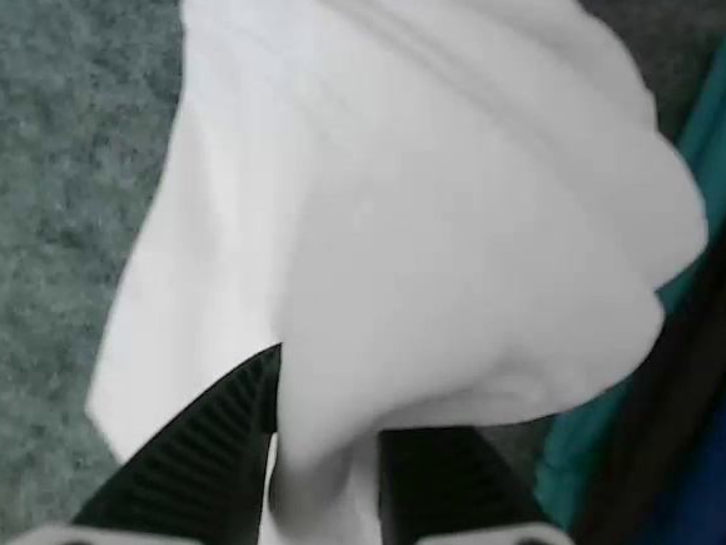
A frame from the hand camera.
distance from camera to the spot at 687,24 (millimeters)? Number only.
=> 154
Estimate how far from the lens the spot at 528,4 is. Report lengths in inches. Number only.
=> 6.1
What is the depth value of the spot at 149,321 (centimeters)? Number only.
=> 19.5
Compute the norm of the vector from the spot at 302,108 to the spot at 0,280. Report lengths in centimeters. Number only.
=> 11.8
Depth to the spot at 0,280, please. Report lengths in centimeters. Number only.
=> 19.1
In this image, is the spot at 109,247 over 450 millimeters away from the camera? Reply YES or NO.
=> NO
